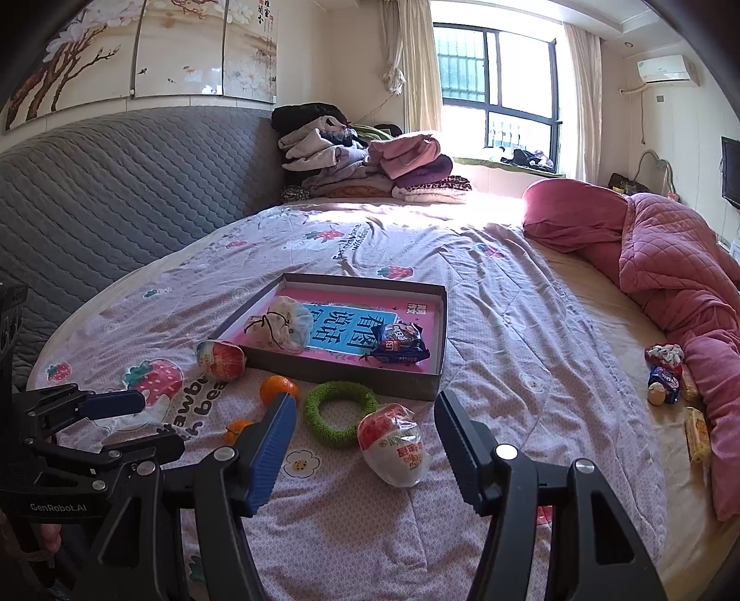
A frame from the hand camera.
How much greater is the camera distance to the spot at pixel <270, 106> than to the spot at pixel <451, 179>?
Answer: The depth gap between the spot at pixel <451, 179> and the farther spot at pixel <270, 106> is 0.24 metres.
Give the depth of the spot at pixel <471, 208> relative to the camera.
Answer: Along the camera's viewing axis, the spot at pixel <471, 208> is 1.05 metres out.
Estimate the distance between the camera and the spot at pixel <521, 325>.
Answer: The spot at pixel <521, 325> lies at roughly 0.41 metres from the camera.
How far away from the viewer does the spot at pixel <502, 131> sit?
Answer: The z-distance from the camera to the spot at pixel <502, 131> is 2.58 metres.
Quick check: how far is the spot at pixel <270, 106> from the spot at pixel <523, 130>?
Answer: The actual distance between the spot at pixel <270, 106> and the spot at pixel <523, 130> is close to 2.91 metres.
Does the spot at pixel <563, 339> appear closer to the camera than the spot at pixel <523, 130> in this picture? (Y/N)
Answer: Y.
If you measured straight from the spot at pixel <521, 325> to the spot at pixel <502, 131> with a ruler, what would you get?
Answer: The spot at pixel <502, 131> lies at a distance from the spot at pixel <521, 325> of about 3.49 metres.
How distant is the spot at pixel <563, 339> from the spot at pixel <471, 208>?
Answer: The spot at pixel <471, 208> and the spot at pixel <563, 339> are 0.86 metres apart.
